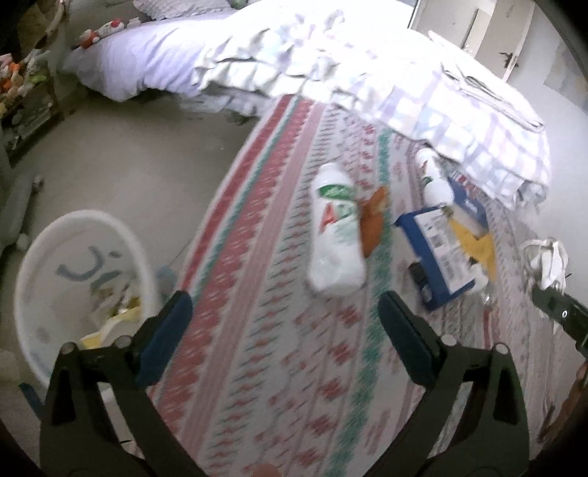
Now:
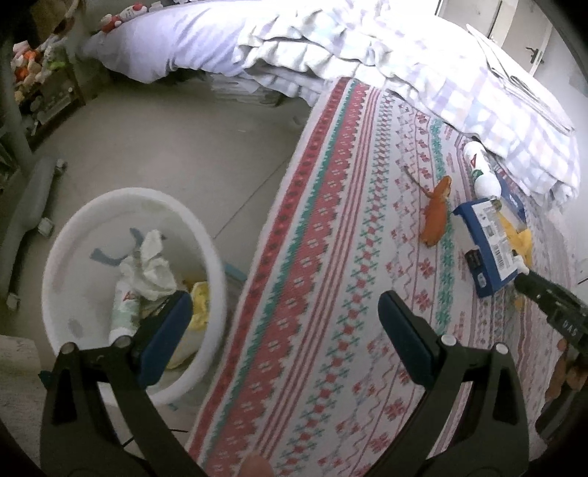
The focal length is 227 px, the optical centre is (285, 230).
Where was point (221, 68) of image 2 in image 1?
[184, 89]
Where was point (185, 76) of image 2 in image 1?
[155, 95]
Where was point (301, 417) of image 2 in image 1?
[219, 423]
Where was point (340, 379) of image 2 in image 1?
[254, 390]
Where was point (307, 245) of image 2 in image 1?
[224, 262]
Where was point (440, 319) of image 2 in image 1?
[372, 334]
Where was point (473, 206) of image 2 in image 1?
[417, 217]
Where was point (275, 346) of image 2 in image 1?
[191, 354]
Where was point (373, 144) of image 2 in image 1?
[308, 160]
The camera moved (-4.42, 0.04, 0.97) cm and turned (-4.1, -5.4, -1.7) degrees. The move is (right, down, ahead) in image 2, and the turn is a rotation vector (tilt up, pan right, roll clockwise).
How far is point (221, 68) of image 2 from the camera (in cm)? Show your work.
Same point in image 1: (184, 89)
Lens distortion: too large to triangulate
Estimated depth ≈ 42.5 cm
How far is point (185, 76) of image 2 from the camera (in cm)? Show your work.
Same point in image 1: (155, 95)
Lens distortion: too large to triangulate
Estimated depth ≈ 75.7 cm
